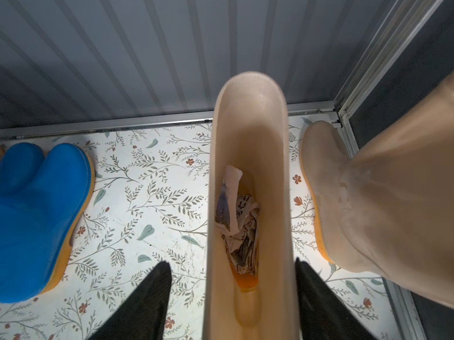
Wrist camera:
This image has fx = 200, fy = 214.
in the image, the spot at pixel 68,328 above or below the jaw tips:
below
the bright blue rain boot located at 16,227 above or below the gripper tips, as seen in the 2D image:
above
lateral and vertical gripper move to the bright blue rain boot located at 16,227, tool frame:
left 28.9 cm, down 10.4 cm
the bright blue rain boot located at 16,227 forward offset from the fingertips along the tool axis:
13.2 cm
